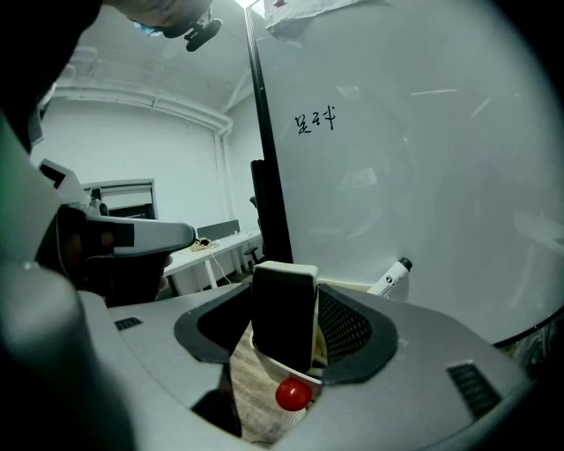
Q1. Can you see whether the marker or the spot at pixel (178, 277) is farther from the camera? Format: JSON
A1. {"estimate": "spot at pixel (178, 277)"}

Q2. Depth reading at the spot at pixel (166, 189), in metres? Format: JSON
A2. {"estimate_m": 1.55}

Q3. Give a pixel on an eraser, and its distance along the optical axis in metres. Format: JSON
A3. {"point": [283, 307], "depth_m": 0.09}

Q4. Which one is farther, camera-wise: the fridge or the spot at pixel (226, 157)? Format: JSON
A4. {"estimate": null}

